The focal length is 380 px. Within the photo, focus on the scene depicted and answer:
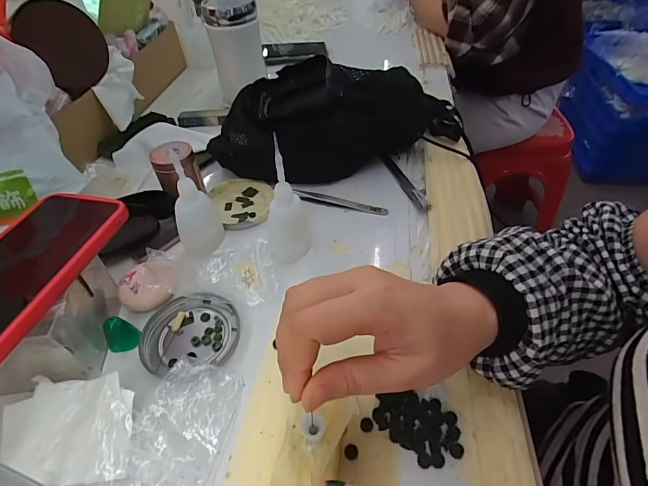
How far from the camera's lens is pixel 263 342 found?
316mm

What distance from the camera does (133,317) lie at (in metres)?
0.332

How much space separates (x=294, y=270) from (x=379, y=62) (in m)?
0.687

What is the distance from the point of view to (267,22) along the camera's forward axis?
897mm

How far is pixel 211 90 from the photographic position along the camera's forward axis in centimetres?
67.4

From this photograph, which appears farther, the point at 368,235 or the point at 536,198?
the point at 536,198

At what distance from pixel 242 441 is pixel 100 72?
48.4 cm

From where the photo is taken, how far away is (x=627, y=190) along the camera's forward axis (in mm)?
1596

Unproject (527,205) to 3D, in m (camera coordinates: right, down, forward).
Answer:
(0.811, -0.151, 1.524)

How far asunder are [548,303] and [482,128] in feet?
2.683

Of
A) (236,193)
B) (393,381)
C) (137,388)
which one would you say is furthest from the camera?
(236,193)

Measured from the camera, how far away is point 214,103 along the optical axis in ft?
2.276

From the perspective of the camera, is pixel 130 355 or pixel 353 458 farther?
pixel 130 355

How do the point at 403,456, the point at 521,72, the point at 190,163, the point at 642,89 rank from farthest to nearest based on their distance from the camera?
the point at 642,89
the point at 521,72
the point at 190,163
the point at 403,456

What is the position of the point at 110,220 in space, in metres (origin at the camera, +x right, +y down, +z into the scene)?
(-0.171, -0.018, 0.305)

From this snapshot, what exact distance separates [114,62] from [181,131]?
128mm

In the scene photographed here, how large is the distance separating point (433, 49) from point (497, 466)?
70.2cm

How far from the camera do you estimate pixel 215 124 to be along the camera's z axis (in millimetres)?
570

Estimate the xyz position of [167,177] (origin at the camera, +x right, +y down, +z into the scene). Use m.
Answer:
(-0.166, -0.070, 0.407)

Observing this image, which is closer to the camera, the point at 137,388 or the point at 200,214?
the point at 137,388

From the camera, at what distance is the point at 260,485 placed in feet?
0.801

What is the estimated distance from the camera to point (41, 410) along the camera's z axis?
267mm

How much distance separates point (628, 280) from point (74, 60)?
0.627m
